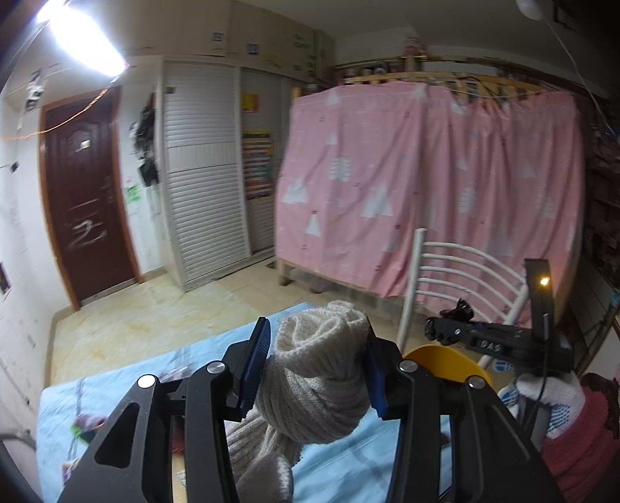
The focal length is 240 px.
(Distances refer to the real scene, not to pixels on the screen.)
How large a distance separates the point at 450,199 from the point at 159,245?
2.455 meters

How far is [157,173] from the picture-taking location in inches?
56.58

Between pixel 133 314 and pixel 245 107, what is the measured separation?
208.1 centimetres

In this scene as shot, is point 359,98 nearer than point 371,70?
Yes

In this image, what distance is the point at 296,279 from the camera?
1.949m

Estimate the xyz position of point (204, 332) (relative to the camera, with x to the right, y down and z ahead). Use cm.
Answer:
(-71.6, 45.6, 142.9)

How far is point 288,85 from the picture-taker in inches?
80.73

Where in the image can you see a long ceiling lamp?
(83,43)

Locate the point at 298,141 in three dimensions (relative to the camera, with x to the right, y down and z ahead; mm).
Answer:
(-95, -886, 1571)

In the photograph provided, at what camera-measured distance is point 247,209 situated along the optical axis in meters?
2.212

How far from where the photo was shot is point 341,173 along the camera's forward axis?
142.0cm

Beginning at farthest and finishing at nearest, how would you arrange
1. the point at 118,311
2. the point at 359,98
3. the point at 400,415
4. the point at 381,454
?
the point at 118,311
the point at 359,98
the point at 381,454
the point at 400,415

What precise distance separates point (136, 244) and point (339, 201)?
1991 millimetres

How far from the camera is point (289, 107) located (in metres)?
2.181

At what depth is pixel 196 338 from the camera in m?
1.371

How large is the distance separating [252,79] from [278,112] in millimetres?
472

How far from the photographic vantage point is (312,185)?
1548mm

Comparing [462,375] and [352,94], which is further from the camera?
[352,94]
